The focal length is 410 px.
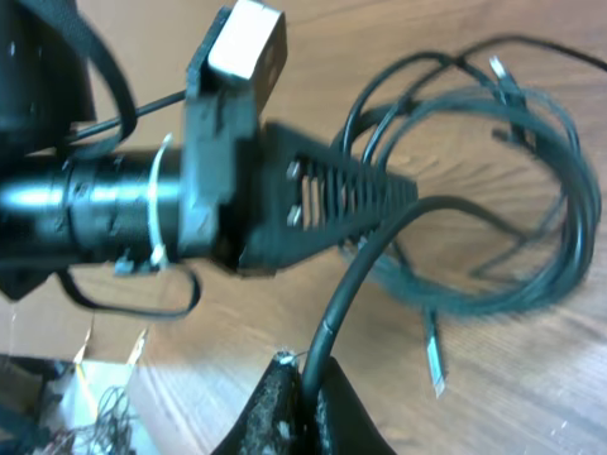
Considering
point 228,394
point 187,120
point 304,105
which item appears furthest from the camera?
point 304,105

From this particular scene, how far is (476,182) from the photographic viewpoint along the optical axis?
42.2 centimetres

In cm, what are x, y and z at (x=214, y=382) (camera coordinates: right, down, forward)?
(-13.6, 23.8, 63.2)

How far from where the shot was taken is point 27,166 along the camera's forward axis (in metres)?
0.183

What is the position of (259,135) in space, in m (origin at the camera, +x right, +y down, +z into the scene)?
(-0.019, -0.040, 0.180)

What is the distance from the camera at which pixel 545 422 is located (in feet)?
1.038

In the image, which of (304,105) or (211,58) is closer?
(211,58)

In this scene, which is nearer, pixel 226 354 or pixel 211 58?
pixel 211 58

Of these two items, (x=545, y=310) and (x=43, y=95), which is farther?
(x=545, y=310)

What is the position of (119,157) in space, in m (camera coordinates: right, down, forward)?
(-0.082, -0.032, 0.186)

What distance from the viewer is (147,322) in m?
0.852

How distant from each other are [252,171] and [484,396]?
0.999 feet

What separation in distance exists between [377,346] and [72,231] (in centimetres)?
34.8

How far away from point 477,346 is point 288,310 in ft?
0.861

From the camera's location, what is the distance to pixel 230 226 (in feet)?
0.551

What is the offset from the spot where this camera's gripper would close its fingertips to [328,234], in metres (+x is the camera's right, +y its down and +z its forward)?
(0.009, -0.031, 0.090)

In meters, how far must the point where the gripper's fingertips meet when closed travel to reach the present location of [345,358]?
0.398

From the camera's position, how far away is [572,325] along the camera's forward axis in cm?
32.3

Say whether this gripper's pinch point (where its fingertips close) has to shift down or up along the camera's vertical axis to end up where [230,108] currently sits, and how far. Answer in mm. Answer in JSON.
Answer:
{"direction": "up", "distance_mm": 83}

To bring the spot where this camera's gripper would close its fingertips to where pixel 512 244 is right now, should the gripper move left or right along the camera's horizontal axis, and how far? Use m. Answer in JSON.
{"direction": "right", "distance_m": 0.193}

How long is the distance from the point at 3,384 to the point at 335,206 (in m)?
3.912

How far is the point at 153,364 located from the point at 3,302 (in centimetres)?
27.3

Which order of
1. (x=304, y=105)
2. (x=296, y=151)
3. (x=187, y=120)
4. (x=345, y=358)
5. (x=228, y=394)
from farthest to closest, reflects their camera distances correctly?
(x=304, y=105)
(x=228, y=394)
(x=345, y=358)
(x=296, y=151)
(x=187, y=120)

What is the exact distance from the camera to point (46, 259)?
186 millimetres

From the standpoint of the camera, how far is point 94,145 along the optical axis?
7.53 inches

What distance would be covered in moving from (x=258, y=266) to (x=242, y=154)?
5.0cm

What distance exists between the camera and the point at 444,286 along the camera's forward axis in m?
0.411
